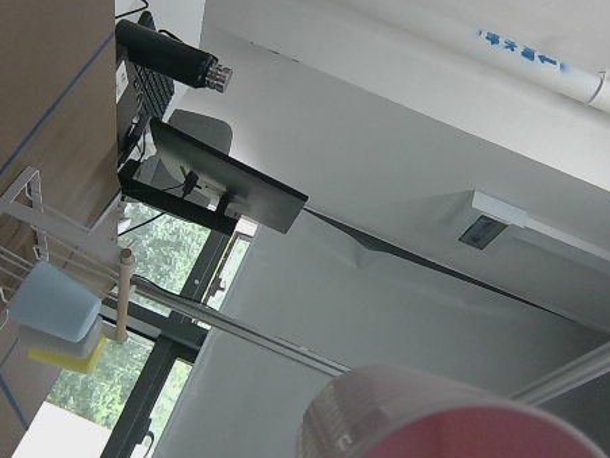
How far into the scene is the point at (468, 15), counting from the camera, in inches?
110.7 in

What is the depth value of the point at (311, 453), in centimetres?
22.0 cm

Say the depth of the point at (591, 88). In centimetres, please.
254.5 cm

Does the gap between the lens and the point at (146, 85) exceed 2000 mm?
No

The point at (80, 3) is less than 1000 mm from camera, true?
Yes

